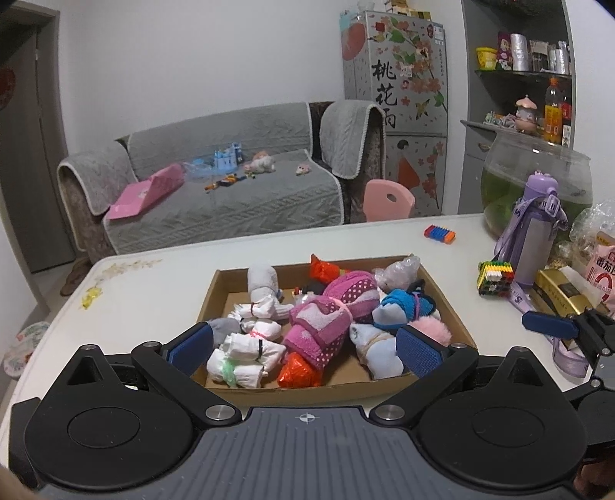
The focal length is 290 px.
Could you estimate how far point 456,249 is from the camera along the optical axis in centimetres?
56.0

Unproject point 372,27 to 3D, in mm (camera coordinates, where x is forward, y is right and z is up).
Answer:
(1060, 321, 1176)

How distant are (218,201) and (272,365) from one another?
105.3 centimetres

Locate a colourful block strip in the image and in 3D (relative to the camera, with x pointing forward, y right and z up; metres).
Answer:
(440, 234), at (0.592, 0.293, 0.064)

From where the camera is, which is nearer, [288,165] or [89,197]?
[89,197]

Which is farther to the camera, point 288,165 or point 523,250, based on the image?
point 288,165

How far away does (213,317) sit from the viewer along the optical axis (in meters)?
0.39

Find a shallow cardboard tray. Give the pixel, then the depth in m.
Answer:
(208, 296), 0.391 m

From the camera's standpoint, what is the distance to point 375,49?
1.13 metres

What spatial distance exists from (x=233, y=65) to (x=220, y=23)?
0.33 metres

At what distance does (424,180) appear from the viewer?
1.53 metres

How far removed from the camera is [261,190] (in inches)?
49.25

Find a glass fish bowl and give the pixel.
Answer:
(503, 192)

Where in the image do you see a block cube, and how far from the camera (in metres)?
(495, 278), 0.390 metres

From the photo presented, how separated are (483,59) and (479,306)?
1353mm

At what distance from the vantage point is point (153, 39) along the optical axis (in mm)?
1215

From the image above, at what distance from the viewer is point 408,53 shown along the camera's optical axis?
1145 mm

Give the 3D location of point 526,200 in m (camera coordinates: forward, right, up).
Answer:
(0.361, 0.352, 0.101)

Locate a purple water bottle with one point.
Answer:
(535, 230)

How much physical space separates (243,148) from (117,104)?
97.0 cm

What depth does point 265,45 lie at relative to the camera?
4.647 ft

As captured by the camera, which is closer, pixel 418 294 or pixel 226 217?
pixel 418 294
